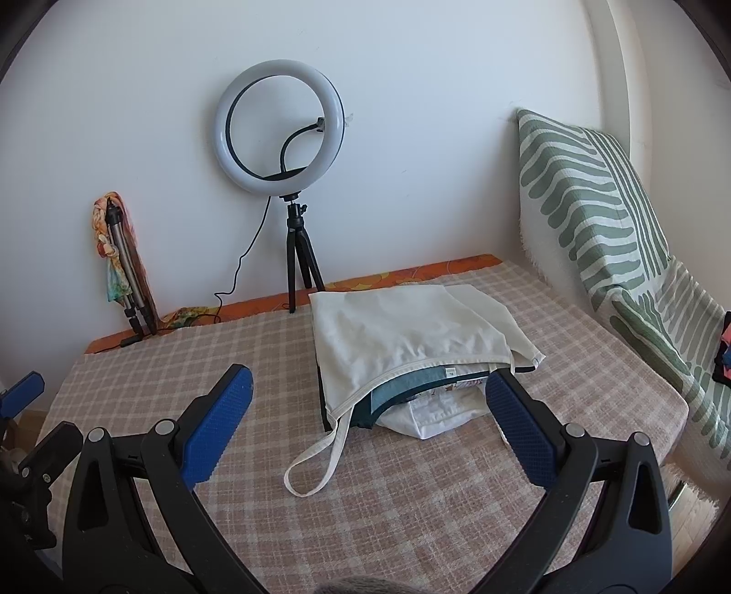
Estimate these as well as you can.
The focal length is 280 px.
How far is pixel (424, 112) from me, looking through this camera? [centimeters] Roughly 51.0 centimeters from the viewpoint.
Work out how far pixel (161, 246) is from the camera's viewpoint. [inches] Somewhere near 19.0 inches.
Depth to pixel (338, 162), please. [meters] Close to 0.521 meters.
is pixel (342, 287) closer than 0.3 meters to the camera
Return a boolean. false
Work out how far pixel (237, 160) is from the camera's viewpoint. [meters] Maybe 0.446 meters.
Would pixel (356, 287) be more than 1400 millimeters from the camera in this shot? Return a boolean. false
